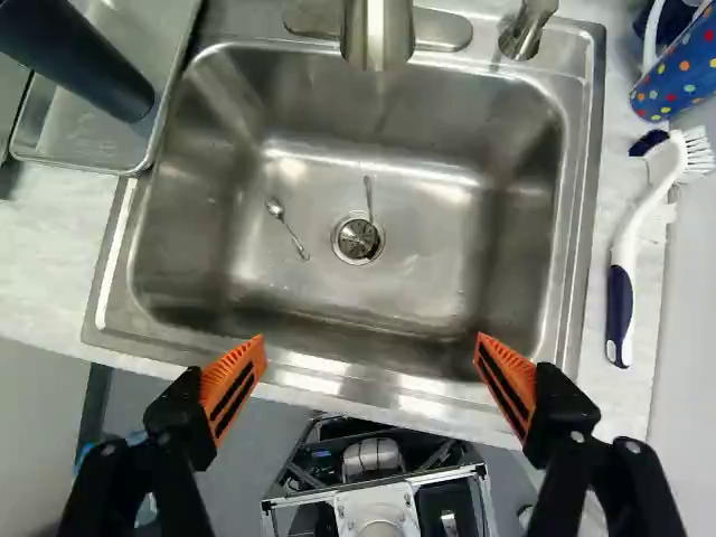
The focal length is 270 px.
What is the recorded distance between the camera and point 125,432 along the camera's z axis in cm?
120.5

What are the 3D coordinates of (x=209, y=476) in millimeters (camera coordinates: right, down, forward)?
(-703, 873, 1175)

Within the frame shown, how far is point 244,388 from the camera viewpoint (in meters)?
0.155

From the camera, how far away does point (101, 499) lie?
83 millimetres

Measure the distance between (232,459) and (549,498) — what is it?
146.7 cm

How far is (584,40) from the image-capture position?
0.349 meters

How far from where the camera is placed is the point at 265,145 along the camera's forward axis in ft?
1.804

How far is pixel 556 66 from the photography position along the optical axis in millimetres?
349

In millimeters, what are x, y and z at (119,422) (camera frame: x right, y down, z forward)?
(-1148, 657, 1208)

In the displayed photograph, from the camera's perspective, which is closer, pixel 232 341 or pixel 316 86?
pixel 232 341

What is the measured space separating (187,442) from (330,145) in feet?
1.811

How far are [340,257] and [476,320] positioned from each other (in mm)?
291

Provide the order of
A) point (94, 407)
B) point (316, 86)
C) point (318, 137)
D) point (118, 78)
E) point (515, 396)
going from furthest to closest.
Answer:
point (94, 407) → point (318, 137) → point (316, 86) → point (118, 78) → point (515, 396)

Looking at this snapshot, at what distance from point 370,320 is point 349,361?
0.206 meters

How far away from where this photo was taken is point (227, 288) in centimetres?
52.9

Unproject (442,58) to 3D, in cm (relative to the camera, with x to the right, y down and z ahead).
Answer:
(10.1, -29.9, 35.6)

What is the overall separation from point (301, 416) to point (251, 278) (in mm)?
871

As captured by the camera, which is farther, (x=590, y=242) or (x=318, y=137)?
(x=318, y=137)

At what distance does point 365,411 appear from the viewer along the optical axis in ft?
1.043

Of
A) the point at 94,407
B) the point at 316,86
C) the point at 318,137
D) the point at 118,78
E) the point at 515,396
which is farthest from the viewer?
the point at 94,407

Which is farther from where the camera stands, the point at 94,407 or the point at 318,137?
the point at 94,407

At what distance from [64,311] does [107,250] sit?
10.5 centimetres

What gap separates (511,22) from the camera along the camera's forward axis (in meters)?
0.353
